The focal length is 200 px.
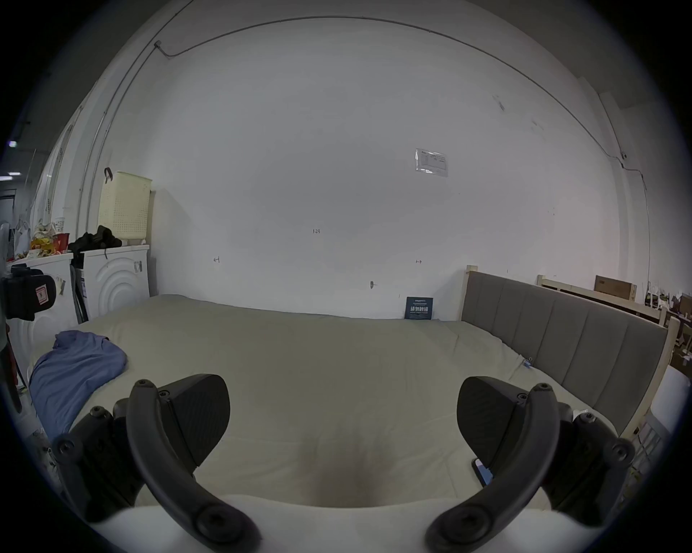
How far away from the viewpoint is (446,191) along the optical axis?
3.643 ft

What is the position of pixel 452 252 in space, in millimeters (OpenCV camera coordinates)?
(663, -152, 1162)

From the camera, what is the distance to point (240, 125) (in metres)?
1.009

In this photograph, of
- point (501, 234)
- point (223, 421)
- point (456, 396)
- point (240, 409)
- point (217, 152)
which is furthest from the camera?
point (501, 234)

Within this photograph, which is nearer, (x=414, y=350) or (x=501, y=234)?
(x=414, y=350)

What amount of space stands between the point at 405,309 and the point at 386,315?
0.126 metres

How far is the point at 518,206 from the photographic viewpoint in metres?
1.121

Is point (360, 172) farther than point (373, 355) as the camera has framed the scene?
Yes

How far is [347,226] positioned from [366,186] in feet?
0.853

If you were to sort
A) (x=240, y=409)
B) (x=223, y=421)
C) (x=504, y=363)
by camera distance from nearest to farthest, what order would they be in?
(x=223, y=421) < (x=240, y=409) < (x=504, y=363)

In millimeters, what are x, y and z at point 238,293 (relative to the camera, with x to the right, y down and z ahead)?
(-670, 102, 1167)

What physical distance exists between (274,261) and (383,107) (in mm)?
1216

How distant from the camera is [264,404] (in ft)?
1.319

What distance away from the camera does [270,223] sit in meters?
1.117

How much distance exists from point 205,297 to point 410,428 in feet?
4.513

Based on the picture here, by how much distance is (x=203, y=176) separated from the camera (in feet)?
3.462

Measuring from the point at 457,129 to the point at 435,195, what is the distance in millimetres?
574

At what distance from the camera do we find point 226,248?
1.130 meters

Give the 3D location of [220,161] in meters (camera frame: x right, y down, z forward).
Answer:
(-0.831, -0.761, 1.046)

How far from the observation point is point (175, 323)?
71.3 centimetres

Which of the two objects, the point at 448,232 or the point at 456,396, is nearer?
the point at 456,396

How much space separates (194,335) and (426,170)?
1483 mm

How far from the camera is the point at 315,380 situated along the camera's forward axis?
1.740 ft
